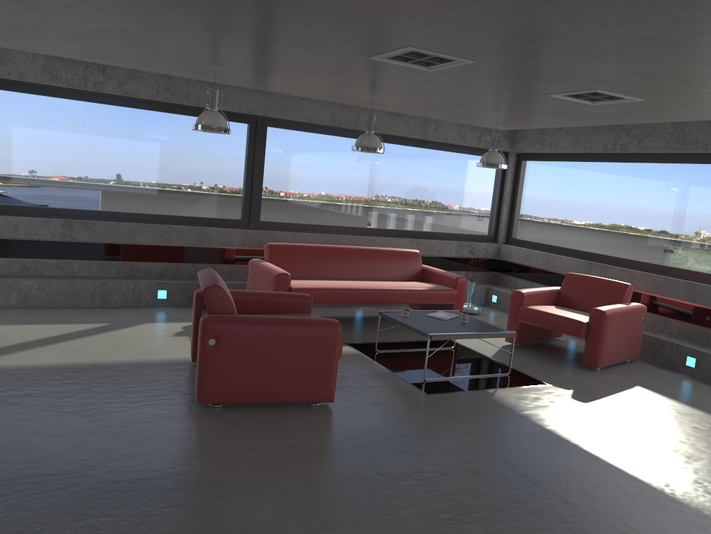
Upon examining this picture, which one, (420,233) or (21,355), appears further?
(420,233)

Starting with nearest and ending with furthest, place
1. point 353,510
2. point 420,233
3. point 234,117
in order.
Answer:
1. point 353,510
2. point 234,117
3. point 420,233

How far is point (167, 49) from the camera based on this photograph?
504 centimetres

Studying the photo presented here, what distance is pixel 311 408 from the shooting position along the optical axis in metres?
4.65

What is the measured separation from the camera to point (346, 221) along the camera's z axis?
353 inches

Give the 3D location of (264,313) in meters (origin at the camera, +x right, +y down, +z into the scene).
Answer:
(-0.80, 0.41, 5.45)

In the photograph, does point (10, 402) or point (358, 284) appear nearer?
point (10, 402)

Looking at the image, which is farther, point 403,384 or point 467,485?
point 403,384

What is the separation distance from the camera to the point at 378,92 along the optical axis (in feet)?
20.5

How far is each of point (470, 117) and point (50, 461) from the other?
5.90 metres

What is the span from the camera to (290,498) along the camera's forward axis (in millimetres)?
3321

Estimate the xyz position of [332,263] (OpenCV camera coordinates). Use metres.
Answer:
(-0.29, -0.05, 7.86)

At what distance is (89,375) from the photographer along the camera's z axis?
192 inches

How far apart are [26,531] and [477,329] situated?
13.8ft

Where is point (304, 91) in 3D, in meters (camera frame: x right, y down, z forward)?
(-0.55, -1.90, 6.69)

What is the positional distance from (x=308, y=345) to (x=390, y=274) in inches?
149

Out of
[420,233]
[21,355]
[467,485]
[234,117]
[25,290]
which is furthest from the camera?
[420,233]

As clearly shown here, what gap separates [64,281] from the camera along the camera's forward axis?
6.97 m

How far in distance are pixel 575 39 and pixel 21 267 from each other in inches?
249

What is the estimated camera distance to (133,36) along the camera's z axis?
15.3 ft

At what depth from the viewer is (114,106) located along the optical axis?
7.34 metres

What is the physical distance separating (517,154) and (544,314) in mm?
3981

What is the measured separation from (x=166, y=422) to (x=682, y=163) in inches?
260
